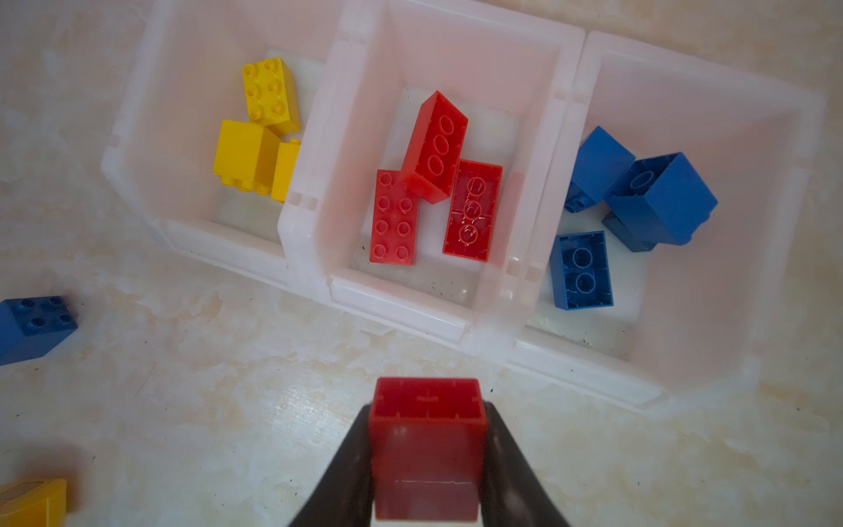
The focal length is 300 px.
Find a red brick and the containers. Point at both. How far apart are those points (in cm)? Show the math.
Red brick: pixel (426, 442), depth ≈ 7.9 cm
Containers: pixel (397, 303), depth ≈ 18.8 cm
Gap across the image ≈ 2.5 cm
Depth gap = 18.8 - 7.9 = 10.9 cm
Distance = √(gap across the image² + depth gap²) = √(2.5² + 10.9²) = 11.2 cm
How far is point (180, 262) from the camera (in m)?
0.25
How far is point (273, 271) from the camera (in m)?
0.20
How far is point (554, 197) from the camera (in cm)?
15.0
